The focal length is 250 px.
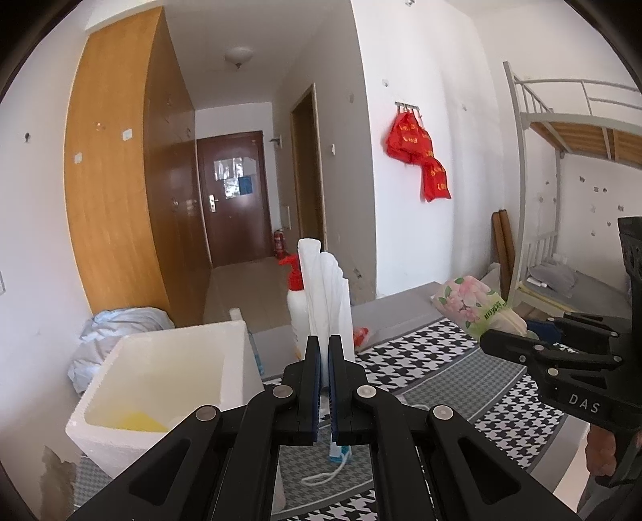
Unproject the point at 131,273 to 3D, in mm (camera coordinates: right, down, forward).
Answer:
(-1077, -28, 1082)

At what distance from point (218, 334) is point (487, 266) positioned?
8.159 ft

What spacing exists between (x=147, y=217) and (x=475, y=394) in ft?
4.81

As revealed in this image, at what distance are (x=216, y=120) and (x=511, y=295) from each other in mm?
4122

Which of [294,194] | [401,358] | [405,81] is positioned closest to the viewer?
[401,358]

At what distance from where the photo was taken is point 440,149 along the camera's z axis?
142.9 centimetres

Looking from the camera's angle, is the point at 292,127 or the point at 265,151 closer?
the point at 292,127

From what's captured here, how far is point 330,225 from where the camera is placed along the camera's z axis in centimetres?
207.5

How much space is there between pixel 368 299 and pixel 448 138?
4.440 ft

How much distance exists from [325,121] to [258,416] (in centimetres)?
208.3

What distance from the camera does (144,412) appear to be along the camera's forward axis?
0.21 meters

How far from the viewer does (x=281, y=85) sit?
2.49m

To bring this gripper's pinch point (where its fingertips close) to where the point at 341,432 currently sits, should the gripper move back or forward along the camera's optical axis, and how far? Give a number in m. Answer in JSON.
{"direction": "back", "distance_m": 0.067}

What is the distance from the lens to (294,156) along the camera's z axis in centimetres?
253.8

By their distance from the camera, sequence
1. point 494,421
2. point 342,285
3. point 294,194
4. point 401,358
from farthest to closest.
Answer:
point 294,194 > point 401,358 > point 494,421 > point 342,285

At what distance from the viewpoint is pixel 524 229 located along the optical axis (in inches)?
41.23

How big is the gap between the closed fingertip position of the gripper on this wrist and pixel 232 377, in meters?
0.10

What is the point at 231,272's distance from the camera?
336.4 cm

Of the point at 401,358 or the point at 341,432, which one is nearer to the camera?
the point at 341,432

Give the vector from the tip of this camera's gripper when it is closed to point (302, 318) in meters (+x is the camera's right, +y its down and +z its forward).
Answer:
(-0.031, 0.026, 0.243)

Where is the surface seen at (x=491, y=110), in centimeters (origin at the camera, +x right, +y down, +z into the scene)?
(157.9, -157.8, 149.7)

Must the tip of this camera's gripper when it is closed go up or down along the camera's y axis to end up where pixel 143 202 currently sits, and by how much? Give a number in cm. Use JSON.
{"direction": "up", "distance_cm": 43.5}

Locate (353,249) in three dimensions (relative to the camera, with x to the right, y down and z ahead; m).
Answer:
(0.222, -0.209, 1.768)

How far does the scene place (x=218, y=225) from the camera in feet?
11.37

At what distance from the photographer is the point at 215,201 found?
3336 millimetres

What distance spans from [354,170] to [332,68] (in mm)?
897
